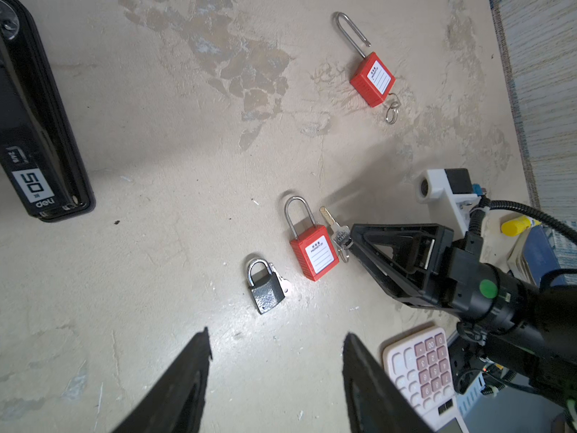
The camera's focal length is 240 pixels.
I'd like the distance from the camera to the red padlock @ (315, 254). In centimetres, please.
26.5
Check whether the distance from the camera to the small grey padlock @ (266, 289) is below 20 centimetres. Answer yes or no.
No.
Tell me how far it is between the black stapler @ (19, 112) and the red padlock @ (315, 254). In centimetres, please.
24.9
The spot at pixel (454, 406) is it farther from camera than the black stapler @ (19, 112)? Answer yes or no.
Yes.
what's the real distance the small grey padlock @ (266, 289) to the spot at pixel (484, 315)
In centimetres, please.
19.7
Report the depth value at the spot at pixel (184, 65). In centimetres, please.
22.0
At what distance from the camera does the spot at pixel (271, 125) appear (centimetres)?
26.0
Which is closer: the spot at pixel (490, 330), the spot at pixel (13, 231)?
spot at pixel (13, 231)
